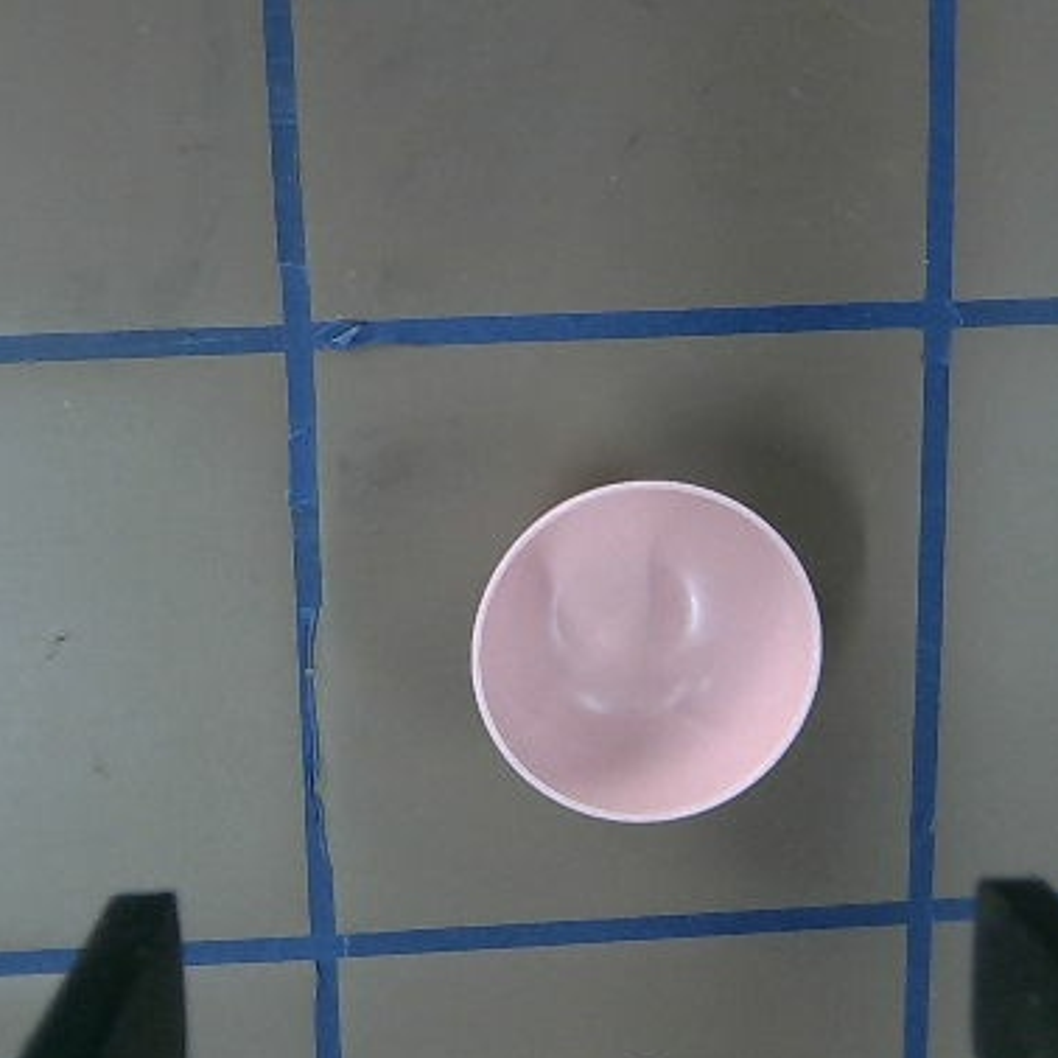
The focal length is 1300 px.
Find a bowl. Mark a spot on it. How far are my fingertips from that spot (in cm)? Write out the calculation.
Where the fingertips would meet: pixel (570, 917), depth ≈ 16.0 cm
Bowl: pixel (650, 625), depth ≈ 49.1 cm
Forward = object depth − fingertip depth = 49.1 − 16.0 = 33.1 cm
Right of the fingertips ≈ 5.5 cm
Down from the fingertips ≈ 0.9 cm
Straight-line distance = √(forward² + right² + down²) = √(33.1² + 5.5² + 0.9²) = 33.6 cm
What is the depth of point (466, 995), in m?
0.514
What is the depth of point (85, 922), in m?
0.500
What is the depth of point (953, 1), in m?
0.462
